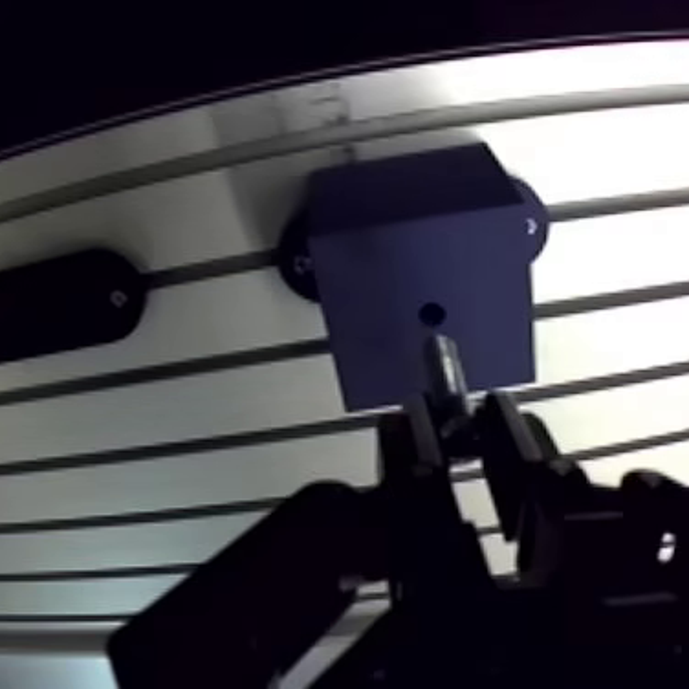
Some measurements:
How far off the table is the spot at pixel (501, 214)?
2.7 inches
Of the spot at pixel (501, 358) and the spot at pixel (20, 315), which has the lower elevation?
the spot at pixel (20, 315)
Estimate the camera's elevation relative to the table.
11.1 inches
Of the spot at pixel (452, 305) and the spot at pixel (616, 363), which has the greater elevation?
the spot at pixel (452, 305)
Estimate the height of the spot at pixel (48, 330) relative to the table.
0.7 inches
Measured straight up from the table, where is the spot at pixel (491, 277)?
2.8 inches
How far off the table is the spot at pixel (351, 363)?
2.8 inches
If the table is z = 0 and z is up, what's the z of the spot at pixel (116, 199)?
0.0 inches
